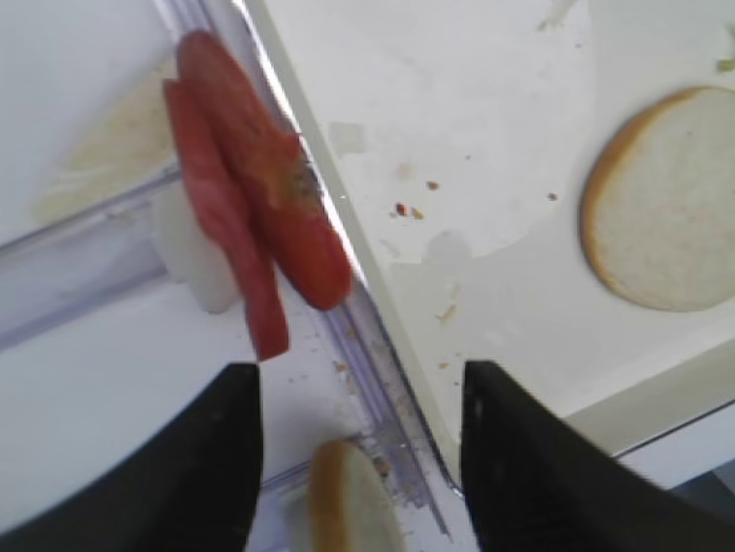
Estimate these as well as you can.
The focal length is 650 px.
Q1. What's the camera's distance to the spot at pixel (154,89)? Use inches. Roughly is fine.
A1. 9

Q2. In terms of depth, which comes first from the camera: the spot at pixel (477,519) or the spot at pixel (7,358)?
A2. spot at pixel (477,519)

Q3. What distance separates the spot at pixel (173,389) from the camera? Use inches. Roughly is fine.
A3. 10

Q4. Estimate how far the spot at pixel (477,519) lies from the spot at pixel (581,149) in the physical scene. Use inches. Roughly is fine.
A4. 7

